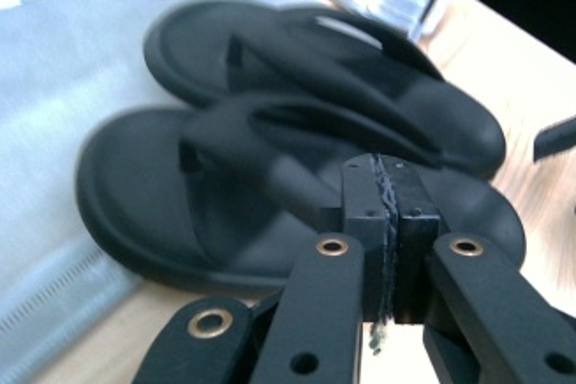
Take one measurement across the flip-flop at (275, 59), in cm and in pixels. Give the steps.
Real span ≈ 26.9 cm
Endpoints: (152, 28), (489, 113)
Span in the image = sqrt((489 - 152)^2 + (113 - 28)^2) = 348 px
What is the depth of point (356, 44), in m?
0.315
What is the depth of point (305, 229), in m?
0.237
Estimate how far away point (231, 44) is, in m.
0.264
